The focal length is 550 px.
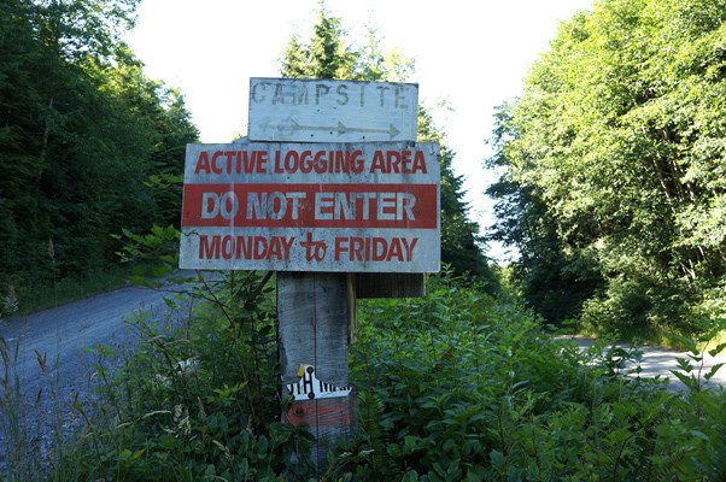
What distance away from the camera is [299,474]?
2494mm

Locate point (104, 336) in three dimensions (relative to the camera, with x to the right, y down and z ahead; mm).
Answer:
(-4367, 1619, 9297)

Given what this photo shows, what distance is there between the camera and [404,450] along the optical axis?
7.91ft

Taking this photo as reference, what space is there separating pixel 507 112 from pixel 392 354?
1283 inches

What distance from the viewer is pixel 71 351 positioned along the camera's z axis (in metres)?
8.00

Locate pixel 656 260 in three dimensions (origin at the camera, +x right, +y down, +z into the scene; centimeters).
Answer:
(1068, 72, 2003)

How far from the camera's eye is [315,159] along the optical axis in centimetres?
276

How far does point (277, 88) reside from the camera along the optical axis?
9.45ft

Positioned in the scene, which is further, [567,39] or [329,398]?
[567,39]

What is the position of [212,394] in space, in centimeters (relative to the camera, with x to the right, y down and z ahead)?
(-83, 85, 303)

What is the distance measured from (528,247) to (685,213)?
13268 millimetres

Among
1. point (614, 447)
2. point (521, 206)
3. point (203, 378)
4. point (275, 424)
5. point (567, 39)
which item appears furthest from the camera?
point (521, 206)

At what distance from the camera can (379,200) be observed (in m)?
2.70

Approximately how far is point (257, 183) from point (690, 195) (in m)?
19.6

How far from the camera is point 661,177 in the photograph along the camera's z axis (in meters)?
19.0

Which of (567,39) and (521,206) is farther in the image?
(521,206)

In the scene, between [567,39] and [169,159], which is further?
[169,159]

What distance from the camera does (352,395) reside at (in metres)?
2.71

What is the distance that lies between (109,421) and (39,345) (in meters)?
6.58

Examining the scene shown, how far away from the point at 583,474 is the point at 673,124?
62.7 feet

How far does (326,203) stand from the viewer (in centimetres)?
272

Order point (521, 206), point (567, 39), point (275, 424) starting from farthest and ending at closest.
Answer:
point (521, 206), point (567, 39), point (275, 424)

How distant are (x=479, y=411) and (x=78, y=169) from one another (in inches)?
838
